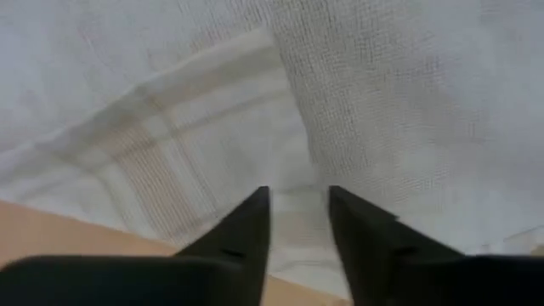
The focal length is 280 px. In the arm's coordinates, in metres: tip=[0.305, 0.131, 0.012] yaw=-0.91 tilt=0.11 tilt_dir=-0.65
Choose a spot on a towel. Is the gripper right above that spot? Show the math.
Towel: pixel (297, 209)
Where the gripper would land: (292, 185)
Offset right in the image ≈ 0.003 m
Offset up in the image ≈ -0.012 m
Image right, in the arm's axes = (cos(yaw), sin(yaw)) = (cos(-0.91), sin(-0.91)) = (0.614, -0.790)
Image up, in the arm's axes = (-sin(yaw), cos(yaw)) = (0.790, 0.614)
Move = offset right × image right + offset up × image up = 0.003 × (0.614, -0.790) + (-0.012) × (0.790, 0.614) = (-0.008, -0.010) m
New position = tip + move = (0.305, 0.131) + (-0.008, -0.010) = (0.297, 0.121) m
Length of the move = √((-0.008)² + (-0.010)²) = 0.013 m
Lined up (within 0.02 m)? 0.013 < 0.02, so yes
